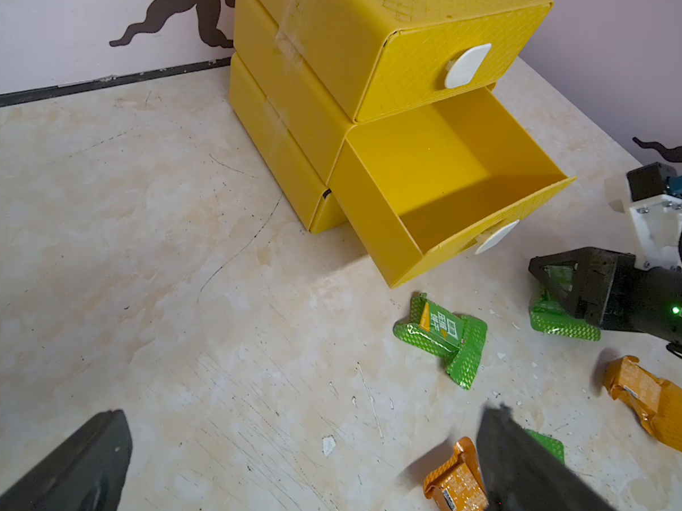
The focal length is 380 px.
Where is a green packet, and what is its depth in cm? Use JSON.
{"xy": [450, 335], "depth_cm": 35.7}
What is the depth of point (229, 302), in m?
0.351
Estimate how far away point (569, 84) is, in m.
0.740
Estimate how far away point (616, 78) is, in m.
0.676
